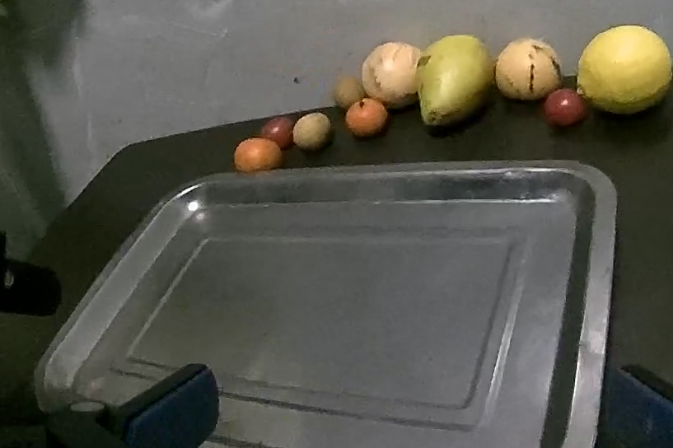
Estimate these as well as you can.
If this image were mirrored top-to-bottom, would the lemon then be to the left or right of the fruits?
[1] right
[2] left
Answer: [1] right
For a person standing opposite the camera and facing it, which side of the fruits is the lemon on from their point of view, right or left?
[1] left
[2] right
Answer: [1] left
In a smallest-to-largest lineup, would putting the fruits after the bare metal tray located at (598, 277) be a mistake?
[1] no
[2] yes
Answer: [2] yes
